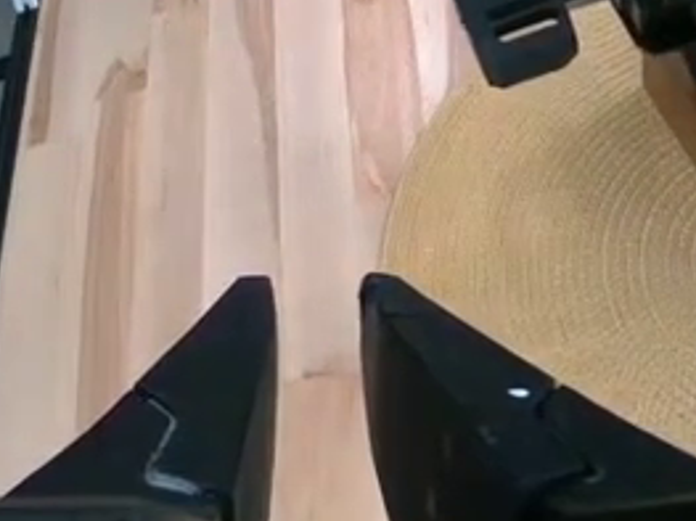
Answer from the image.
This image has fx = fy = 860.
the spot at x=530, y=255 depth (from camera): 43.4 cm.
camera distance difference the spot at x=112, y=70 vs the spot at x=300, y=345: 11.7 cm.
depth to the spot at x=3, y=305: 51.1 cm.
